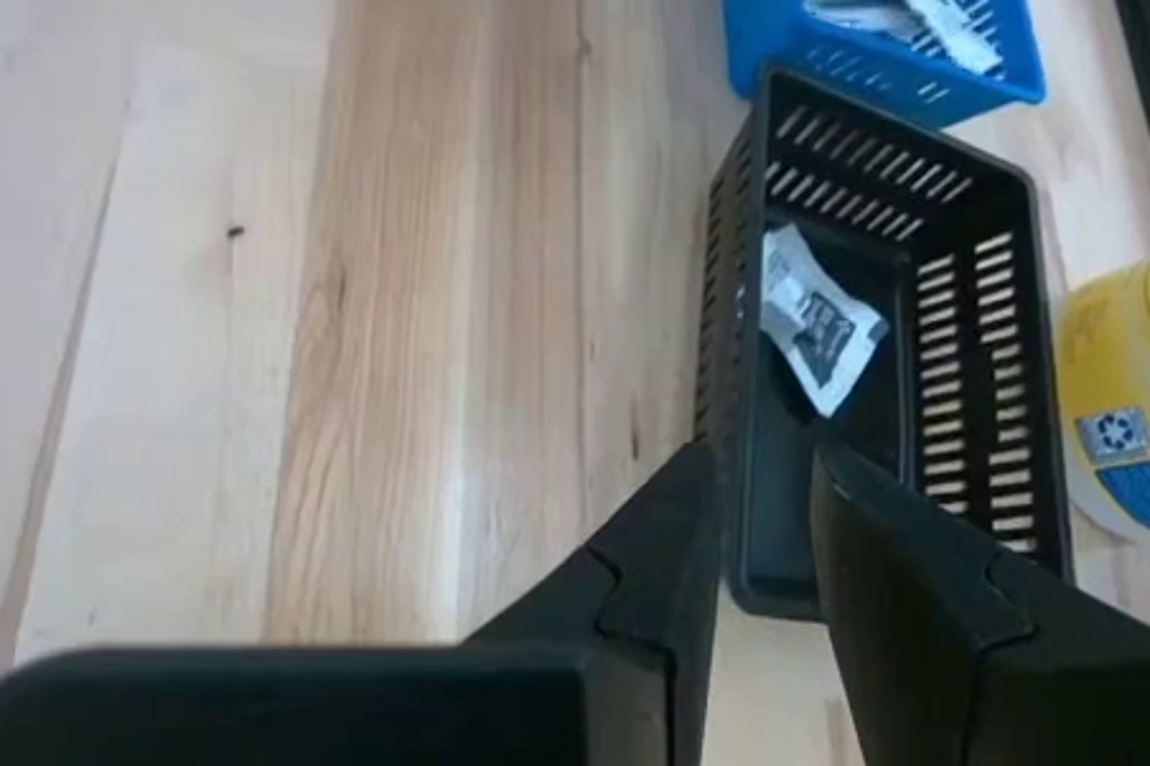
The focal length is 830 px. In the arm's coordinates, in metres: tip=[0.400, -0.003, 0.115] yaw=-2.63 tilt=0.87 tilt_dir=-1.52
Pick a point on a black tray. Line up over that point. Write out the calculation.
Black tray: pixel (876, 370)
Where the gripper would land: (501, 571)
Gap right in the image ≈ 0.126 m
Gap up in the image ≈ 0.076 m
Image right, in the arm's axes = (cos(yaw), sin(yaw)) = (cos(-2.63), sin(-2.63)) = (-0.872, -0.490)
Image up, in the arm's axes = (-sin(yaw), cos(yaw)) = (0.490, -0.872)
Move = gap right × image right + gap up × image up = 0.126 × (-0.872, -0.490) + 0.076 × (0.490, -0.872) = (-0.073, -0.128) m
New position = tip + move = (0.400, -0.003) + (-0.073, -0.128) = (0.327, -0.131) m
Distance to move = √((-0.073)² + (-0.128)²) = 0.147 m
Lined up already (within 0.02 m)? 0.147 ≥ 0.02, so no
